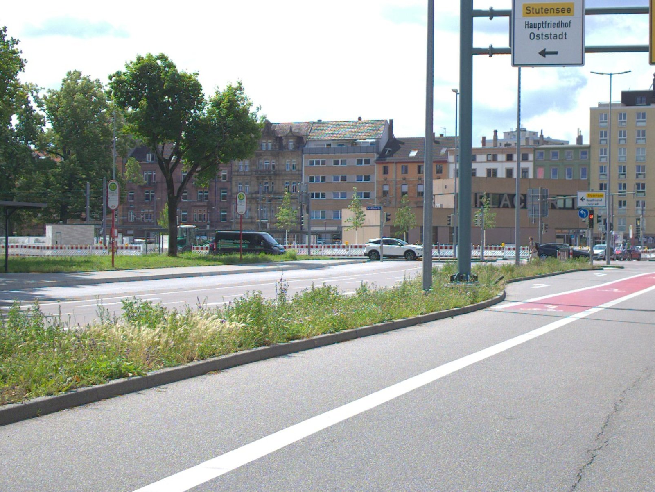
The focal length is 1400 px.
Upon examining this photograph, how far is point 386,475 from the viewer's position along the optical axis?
851cm

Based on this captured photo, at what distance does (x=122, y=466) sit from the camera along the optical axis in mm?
8562

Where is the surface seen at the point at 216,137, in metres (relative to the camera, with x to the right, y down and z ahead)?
(-5.92, -5.74, 74.70)

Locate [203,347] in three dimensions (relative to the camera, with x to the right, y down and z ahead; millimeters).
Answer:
(-1229, 995, 13972)

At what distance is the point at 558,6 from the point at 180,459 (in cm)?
2657

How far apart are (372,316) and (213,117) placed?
5550 cm

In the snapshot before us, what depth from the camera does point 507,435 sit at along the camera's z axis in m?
10.3

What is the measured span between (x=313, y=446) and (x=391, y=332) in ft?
34.4

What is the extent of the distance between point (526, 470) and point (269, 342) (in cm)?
724

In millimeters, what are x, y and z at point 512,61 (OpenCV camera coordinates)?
(4473, -4414, 33830)

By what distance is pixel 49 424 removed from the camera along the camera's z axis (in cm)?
1011

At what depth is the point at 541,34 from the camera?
3383cm

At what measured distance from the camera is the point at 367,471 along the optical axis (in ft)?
28.1

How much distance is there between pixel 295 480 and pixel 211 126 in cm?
6725

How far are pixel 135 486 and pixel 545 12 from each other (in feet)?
90.1

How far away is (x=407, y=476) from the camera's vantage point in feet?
27.9

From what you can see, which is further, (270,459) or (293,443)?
(293,443)

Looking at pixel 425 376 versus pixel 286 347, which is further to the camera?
pixel 286 347

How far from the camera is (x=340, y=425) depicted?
34.3 ft

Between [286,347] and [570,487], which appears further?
[286,347]

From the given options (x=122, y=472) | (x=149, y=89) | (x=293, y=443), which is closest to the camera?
(x=122, y=472)

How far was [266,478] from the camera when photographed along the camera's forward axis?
8318 millimetres

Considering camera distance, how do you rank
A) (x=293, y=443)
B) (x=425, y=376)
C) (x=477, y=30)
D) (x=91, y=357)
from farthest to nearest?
(x=477, y=30)
(x=425, y=376)
(x=91, y=357)
(x=293, y=443)
